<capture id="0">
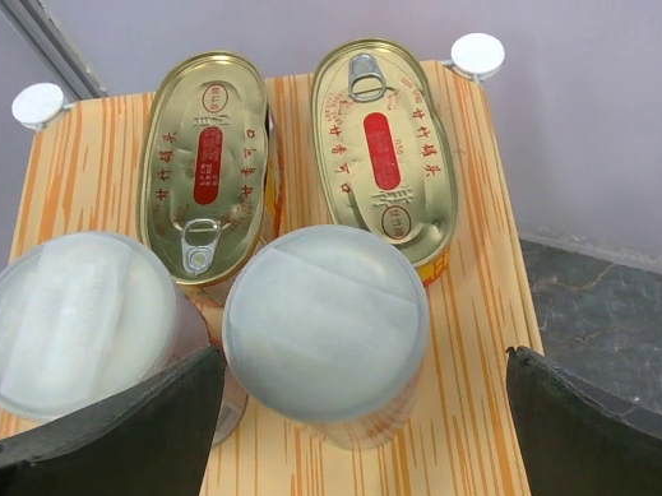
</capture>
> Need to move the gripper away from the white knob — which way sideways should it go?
left
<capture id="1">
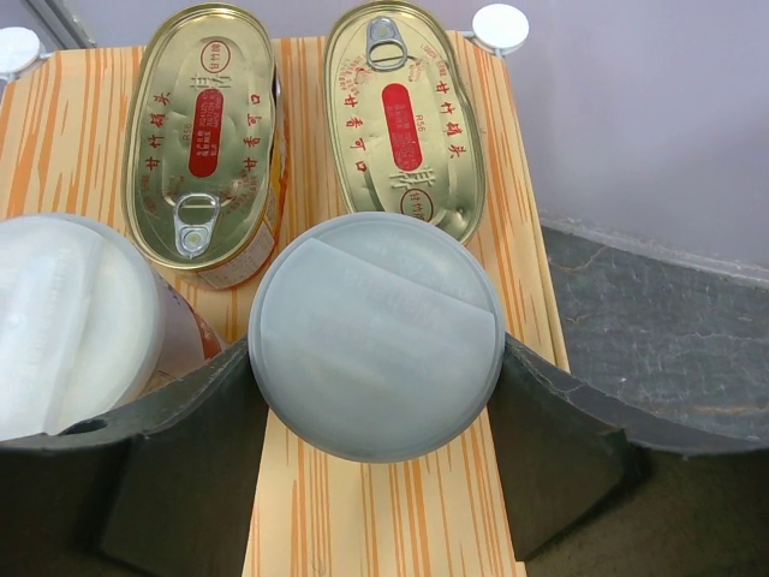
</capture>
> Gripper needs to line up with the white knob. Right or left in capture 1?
left
